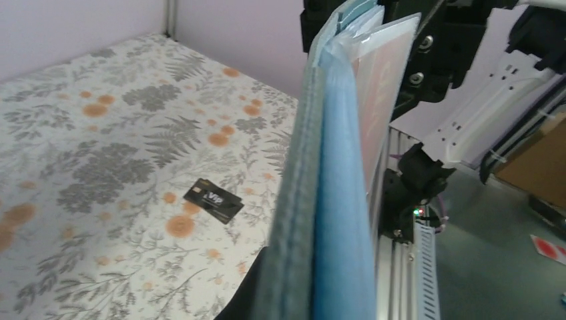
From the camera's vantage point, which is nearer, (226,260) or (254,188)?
(226,260)

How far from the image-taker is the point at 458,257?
0.562 metres

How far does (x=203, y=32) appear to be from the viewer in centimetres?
86.9

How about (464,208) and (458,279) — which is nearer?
(458,279)

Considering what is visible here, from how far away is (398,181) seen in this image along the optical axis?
63.2 cm

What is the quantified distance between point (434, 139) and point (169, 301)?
482 millimetres

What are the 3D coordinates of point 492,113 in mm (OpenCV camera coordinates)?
(318, -70, 437)

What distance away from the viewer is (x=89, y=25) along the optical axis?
0.645 meters

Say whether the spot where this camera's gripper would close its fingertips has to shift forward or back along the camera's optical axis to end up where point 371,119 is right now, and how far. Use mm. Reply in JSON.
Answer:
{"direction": "forward", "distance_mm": 18}

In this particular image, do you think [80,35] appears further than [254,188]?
Yes

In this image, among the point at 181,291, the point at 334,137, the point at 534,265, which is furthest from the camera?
the point at 534,265

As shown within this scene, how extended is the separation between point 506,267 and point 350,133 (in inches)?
28.02

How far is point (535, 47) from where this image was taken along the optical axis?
0.394 m

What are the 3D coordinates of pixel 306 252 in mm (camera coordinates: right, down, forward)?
(4, 19, 58)

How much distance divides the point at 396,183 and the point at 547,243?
41.9cm

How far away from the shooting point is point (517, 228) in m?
0.690

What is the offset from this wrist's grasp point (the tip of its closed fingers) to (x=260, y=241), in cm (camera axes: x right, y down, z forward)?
(-3.9, 9.6, 36.6)

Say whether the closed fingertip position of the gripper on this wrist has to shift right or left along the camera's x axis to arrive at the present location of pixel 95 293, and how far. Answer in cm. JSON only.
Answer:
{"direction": "left", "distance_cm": 22.8}

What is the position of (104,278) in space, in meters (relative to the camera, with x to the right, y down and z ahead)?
(-0.224, 0.149, 0.356)

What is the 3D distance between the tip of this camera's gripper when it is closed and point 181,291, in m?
0.339

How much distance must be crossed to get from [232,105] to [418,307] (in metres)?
0.555

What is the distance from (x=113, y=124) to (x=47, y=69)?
214mm

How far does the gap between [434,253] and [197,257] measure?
436mm

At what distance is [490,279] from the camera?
54.8cm

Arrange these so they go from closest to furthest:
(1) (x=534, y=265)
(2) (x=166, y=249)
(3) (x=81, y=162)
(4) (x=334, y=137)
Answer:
(4) (x=334, y=137) < (2) (x=166, y=249) < (3) (x=81, y=162) < (1) (x=534, y=265)

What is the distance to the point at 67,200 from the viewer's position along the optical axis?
411mm

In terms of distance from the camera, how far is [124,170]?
477 millimetres
